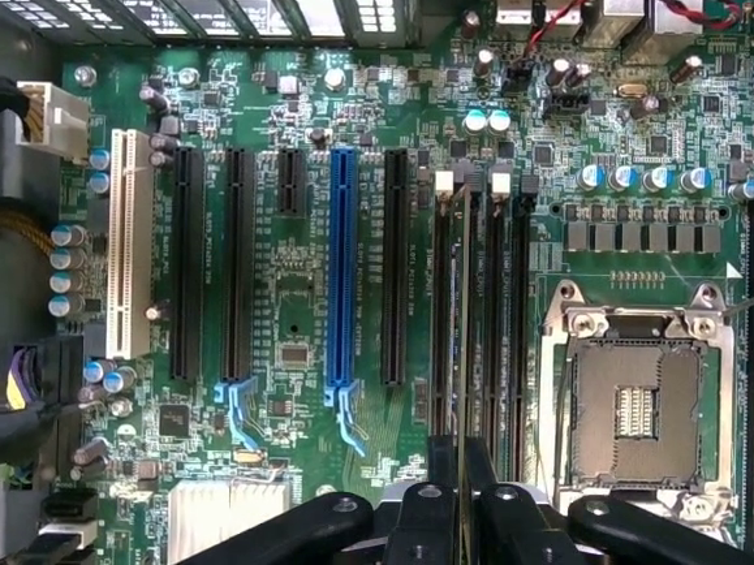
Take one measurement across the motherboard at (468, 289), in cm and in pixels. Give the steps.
Actual span ≈ 27.2 cm
Edges: (51, 303), (744, 280)
Span in the image = sqrt((744 - 51)^2 + (303 - 280)^2) = 693 px
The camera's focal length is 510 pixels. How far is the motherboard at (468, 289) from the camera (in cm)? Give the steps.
Distance = focal length * actual span / span in the image = 510 * 27.2 / 693 = 20.0 cm
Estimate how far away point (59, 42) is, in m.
0.203
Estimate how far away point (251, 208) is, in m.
0.203
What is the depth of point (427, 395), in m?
0.203
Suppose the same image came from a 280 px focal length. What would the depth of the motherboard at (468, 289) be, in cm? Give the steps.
Distance = focal length * actual span / span in the image = 280 * 27.2 / 693 = 11.0 cm
